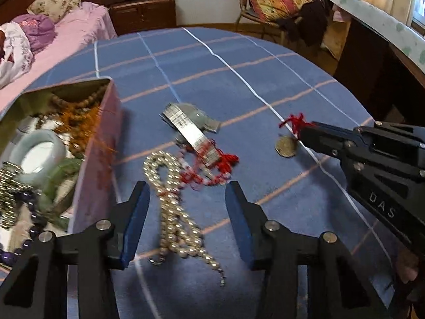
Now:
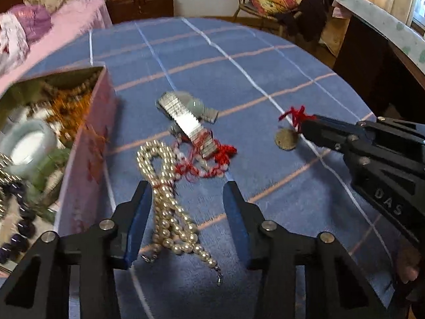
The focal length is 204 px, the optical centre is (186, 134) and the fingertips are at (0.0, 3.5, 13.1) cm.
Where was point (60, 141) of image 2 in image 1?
[69, 151]
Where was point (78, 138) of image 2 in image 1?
[88, 150]
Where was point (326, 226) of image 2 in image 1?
[326, 228]
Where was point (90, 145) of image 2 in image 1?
[99, 155]
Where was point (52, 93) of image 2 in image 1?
[61, 105]
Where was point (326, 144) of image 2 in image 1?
[325, 150]
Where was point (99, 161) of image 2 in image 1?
[108, 171]
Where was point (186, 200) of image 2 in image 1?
[191, 207]
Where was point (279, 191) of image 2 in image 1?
[280, 197]
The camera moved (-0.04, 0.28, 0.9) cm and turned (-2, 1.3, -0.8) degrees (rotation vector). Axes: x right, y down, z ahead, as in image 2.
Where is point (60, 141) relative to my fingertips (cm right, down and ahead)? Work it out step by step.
Same point in image 1: (69, 151)
Lens distortion: too large to triangulate
Depth by eye ≈ 16.5 cm
Right of the camera ≈ -11.8 cm
Down from the camera ≈ 0.7 cm
From the fingertips = (right, down, depth) − fingertips = (-11.8, 0.7, 16.5) − (0.0, 3.5, 13.1) = (-11.8, -2.8, 3.4) cm
Between the fingers? no
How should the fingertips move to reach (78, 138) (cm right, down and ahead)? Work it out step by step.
Same point in image 1: (88, 150)
Lens distortion: too large to triangulate
Depth by eye ≈ 11.9 cm
Right of the camera ≈ -7.0 cm
Down from the camera ≈ 0.3 cm
From the fingertips = (right, down, depth) − fingertips = (-7.0, 0.3, 11.9) − (0.0, 3.5, 13.1) = (-7.0, -3.2, -1.2) cm
Between the fingers? no
